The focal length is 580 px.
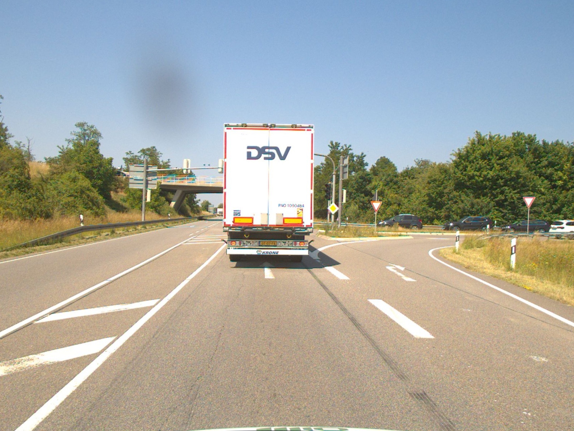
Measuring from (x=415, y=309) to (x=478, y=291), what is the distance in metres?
3.06

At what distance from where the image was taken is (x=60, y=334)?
22.7ft

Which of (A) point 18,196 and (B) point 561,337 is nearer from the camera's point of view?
(B) point 561,337

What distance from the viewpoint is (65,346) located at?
6307 millimetres

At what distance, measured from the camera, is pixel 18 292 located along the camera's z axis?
10.6 m

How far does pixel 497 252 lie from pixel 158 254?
14.4 m

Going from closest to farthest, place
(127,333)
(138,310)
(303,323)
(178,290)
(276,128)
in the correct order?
(127,333) → (303,323) → (138,310) → (178,290) → (276,128)

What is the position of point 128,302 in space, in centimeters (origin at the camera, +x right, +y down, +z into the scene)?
(-264, 138, 955)

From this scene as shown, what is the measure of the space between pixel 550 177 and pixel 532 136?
187 inches

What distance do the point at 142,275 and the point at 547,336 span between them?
909 centimetres

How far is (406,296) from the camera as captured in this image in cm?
1087

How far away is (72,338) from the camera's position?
680 cm

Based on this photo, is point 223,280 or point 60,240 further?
point 60,240

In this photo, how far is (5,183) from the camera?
119 feet

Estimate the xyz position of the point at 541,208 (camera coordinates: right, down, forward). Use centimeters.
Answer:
(2660, -70, 6120)

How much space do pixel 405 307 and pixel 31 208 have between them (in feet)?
104

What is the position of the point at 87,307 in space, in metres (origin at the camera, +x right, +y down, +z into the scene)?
(-3.07, 1.35, 8.86)

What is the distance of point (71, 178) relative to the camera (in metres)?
45.5

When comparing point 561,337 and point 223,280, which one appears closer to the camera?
point 561,337

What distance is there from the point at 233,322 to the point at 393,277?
7.15 meters

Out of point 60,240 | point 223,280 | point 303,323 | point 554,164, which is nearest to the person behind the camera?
point 303,323

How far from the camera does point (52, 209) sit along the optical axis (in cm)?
3832

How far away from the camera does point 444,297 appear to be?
35.5 feet
